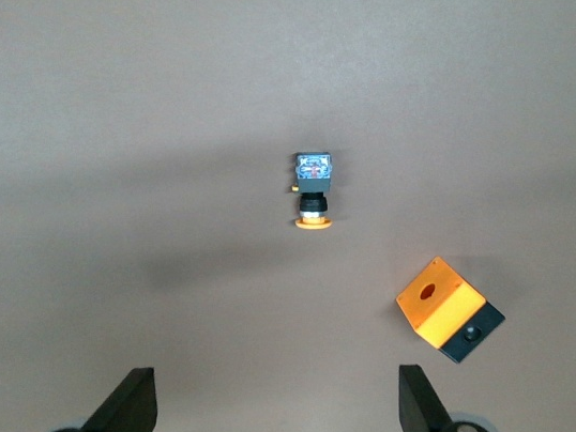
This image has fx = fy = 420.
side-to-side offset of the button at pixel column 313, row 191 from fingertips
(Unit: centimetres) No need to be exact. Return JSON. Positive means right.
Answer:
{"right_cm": 2}
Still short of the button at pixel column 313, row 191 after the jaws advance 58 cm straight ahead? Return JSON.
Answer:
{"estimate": false}
